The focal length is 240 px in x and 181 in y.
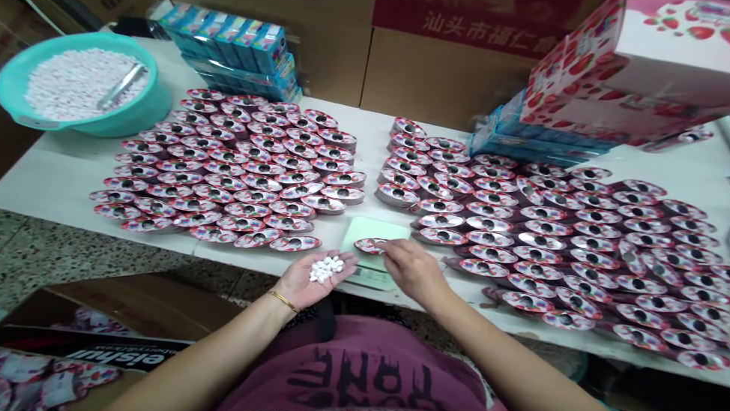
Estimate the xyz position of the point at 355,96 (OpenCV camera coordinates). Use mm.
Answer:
(-25, -354, 584)

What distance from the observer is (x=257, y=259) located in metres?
0.488

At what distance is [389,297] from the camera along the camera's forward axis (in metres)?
0.480

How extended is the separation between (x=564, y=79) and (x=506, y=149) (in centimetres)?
20.7

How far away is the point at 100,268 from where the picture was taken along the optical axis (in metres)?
1.110

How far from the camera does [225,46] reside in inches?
16.68

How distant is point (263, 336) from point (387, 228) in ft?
1.028

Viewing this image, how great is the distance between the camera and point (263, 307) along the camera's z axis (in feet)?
0.966

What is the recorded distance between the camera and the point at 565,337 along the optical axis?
506 millimetres

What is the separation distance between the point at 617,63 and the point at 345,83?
45.3 centimetres

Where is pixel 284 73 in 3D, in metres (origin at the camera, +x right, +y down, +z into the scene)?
(-0.171, -0.370, 0.492)

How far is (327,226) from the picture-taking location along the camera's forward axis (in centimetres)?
52.3

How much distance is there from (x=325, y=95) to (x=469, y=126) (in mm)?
368

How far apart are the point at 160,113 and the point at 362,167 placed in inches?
20.80

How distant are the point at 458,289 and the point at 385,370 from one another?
1.113 feet

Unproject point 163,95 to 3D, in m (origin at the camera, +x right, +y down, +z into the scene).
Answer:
(-0.479, -0.345, 0.526)

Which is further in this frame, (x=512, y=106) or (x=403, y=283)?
(x=512, y=106)

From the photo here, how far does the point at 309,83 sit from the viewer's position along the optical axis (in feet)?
1.849

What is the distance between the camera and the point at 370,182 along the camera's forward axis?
566 mm
